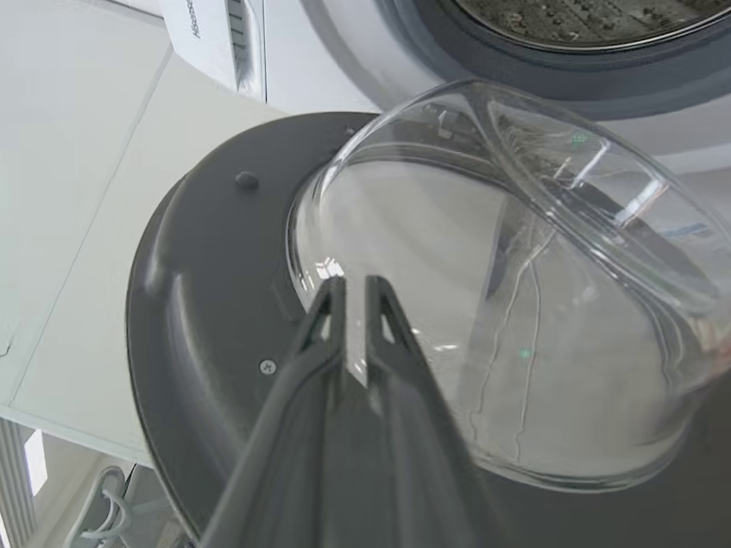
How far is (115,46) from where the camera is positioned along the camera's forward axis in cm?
125.4

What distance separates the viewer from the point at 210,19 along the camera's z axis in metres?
0.437

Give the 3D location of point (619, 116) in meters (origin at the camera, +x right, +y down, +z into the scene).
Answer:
(0.253, -0.158, 0.429)

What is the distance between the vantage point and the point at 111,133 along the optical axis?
48.32 inches

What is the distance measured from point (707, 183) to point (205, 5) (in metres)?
0.563

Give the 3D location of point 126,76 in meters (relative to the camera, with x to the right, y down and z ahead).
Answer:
(-0.744, -0.614, 1.263)

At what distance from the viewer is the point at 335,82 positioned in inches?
18.64

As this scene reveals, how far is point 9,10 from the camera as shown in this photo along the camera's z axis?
118.3 centimetres

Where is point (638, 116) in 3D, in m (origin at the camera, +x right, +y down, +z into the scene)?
(0.269, -0.156, 0.424)

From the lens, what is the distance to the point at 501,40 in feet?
1.461

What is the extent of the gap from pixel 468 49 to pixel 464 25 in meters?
0.025

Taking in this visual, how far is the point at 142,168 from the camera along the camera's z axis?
1.190 m

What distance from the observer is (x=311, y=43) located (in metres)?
0.427

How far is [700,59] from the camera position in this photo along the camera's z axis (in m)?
0.369
